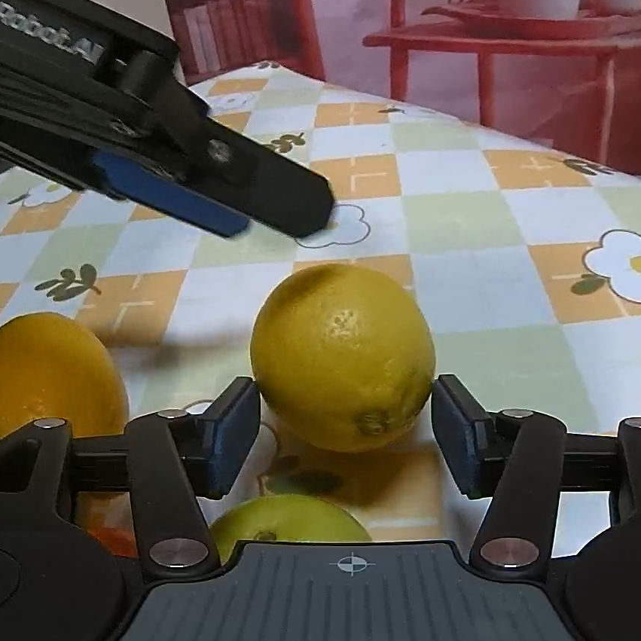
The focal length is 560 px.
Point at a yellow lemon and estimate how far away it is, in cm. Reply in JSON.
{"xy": [343, 357], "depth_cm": 13.3}
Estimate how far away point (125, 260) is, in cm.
29.4
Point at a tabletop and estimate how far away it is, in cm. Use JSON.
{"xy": [635, 332], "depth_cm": 20.2}
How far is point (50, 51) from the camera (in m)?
0.09
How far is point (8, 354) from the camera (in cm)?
16.0
